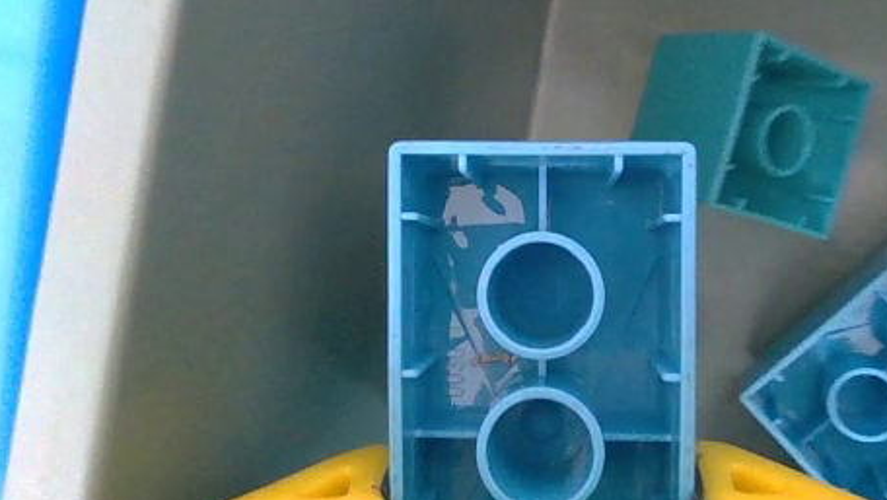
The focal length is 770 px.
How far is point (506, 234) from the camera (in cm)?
8.8
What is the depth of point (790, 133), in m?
0.143
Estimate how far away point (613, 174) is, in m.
0.083
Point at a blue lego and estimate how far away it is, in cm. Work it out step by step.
Location: (541, 259)
Opposite edges: (390, 404), (693, 404)
Size in pixels = 693 - 390 = 303 px
True size ≈ 3.1 cm
Depth = focal length × true size / size in pixels = 770 × 3.1 / 303 = 7.9 cm
